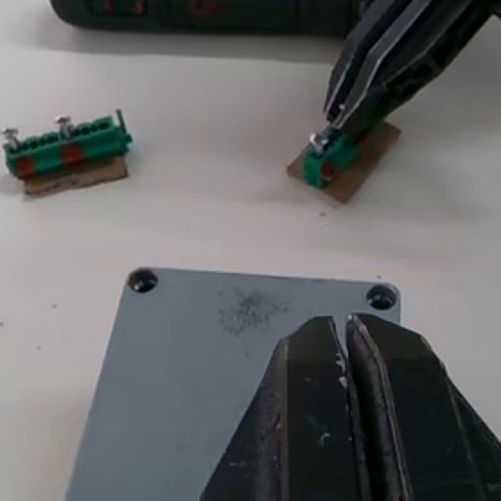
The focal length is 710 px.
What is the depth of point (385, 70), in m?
0.244
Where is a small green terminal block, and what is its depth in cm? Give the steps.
Position in the image: (99, 140)
Opposite edges: (6, 156), (125, 131)
Size in the image = √((125 - 6)² + (156 - 131)²) = 122 px
True size ≈ 4.7 cm
Depth = focal length × true size / size in the image = 710 × 4.7 / 122 = 27.4 cm
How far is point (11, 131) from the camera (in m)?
0.269
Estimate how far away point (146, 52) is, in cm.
32.8
